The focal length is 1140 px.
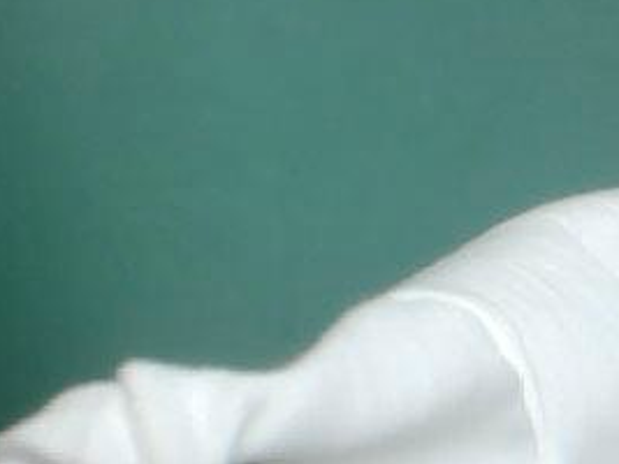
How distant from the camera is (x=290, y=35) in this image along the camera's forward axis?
0.41m

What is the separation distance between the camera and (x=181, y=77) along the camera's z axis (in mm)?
400

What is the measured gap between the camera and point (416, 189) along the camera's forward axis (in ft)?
1.27

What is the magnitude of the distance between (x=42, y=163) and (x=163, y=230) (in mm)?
49

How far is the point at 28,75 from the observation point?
1.310ft

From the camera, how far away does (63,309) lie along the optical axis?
367mm

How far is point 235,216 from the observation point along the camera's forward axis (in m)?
0.38

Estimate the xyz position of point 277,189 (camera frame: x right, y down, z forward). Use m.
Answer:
(-0.011, -0.014, 0.385)

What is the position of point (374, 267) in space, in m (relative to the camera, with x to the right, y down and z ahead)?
(0.021, 0.012, 0.376)

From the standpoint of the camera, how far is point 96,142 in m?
0.39

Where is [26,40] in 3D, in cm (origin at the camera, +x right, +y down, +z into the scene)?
(-10.2, -6.9, 40.4)

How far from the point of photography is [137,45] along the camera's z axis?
40.5 centimetres

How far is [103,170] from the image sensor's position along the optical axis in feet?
1.27

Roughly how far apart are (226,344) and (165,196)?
0.183 ft

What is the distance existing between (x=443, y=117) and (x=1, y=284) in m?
0.16
